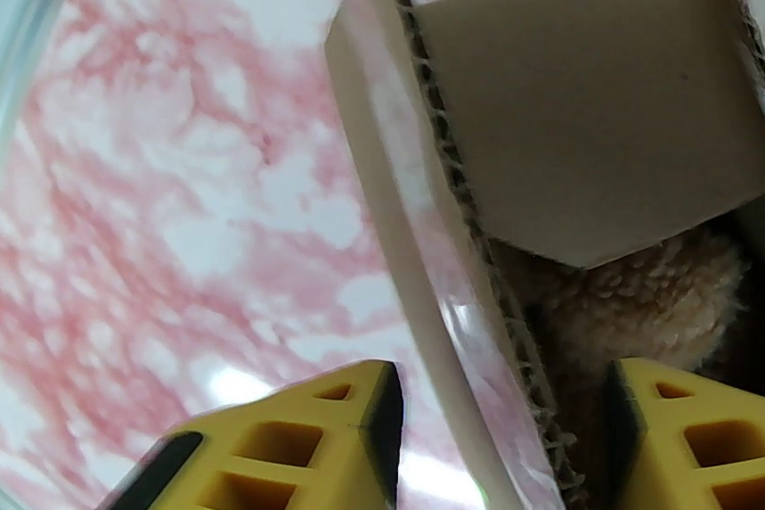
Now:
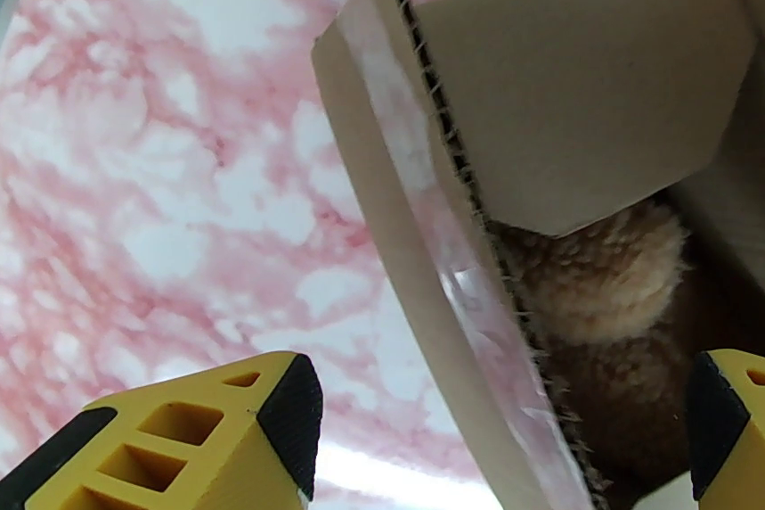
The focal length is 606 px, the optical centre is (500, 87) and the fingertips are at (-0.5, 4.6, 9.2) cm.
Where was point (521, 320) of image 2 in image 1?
[523, 372]
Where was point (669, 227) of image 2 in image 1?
[725, 260]
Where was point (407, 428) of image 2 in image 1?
[443, 444]
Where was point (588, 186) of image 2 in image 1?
[625, 214]
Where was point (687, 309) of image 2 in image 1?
[743, 349]
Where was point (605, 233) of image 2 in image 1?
[651, 264]
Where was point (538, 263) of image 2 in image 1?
[575, 293]
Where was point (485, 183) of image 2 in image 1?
[500, 204]
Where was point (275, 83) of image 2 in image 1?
[326, 80]
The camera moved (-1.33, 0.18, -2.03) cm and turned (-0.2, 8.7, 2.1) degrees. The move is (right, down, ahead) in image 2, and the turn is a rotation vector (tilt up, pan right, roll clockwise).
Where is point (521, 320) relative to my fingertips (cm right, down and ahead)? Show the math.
In image 1: (523, 372)
Lens distortion: small
With the camera's turn undone = (523, 372) rotated by (0.2, -8.7, -2.1) degrees = (441, 371)
Disparity in x = 441 - 521 = -80 px
Pixels from centre = 441 - 500 = -59 px
Depth = (focal length * move right - pixels from centre * move ahead) / disparity = (606 * (-1.33) - (-59) * (-2.03)) / (-80) = (-805.98 - 119.77) / (-80) = -925.75 / (-80) = 11.6 cm
Right of the camera ≈ 0.4 cm
Down from the camera ≈ 4.7 cm
Offset = (right, down, depth) - fingertips = (0.4, 4.7, 11.6) - (-0.5, 4.6, 9.2) = (0.9, 0.1, 2.4) cm
Would the fingertips close on that exact spot? no
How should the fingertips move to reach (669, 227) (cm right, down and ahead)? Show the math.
In image 1: (725, 260)
Lens distortion: too large to triangulate
Estimated depth ≈ 16.8 cm
Right of the camera ≈ 4.9 cm
Down from the camera ≈ 4.1 cm
Offset = (right, down, depth) - fingertips = (4.9, 4.1, 16.8) - (-0.5, 4.6, 9.2) = (5.4, -0.5, 7.6) cm
Would the fingertips close on that exact spot? no
